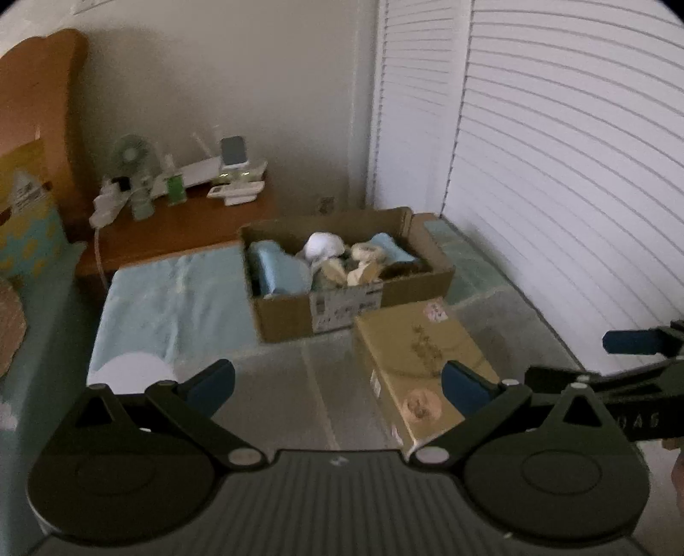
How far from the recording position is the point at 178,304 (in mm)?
368

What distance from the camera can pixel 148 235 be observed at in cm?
59.5

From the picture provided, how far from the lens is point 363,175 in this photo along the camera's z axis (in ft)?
3.326

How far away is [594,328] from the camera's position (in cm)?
29.5

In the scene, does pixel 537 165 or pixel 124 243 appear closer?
pixel 537 165

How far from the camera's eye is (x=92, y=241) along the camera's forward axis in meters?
0.578

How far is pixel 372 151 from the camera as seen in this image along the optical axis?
927 millimetres

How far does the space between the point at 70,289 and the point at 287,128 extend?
2.408 ft

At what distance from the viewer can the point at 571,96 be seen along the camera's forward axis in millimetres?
248

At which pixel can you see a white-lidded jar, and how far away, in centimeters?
(132,370), 21.5 centimeters

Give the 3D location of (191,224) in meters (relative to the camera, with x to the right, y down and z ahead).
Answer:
(-0.320, -0.134, 0.625)

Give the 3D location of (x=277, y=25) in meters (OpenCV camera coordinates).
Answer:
(-0.173, -0.725, 0.646)

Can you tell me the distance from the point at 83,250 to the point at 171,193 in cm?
26.0

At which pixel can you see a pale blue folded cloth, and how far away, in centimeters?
[278,274], 31.1 centimeters

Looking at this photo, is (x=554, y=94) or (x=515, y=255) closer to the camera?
(x=554, y=94)

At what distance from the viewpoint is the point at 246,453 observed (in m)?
0.060

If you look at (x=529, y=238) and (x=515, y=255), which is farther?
(x=515, y=255)

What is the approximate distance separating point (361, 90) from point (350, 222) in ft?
2.136

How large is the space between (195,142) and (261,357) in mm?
766
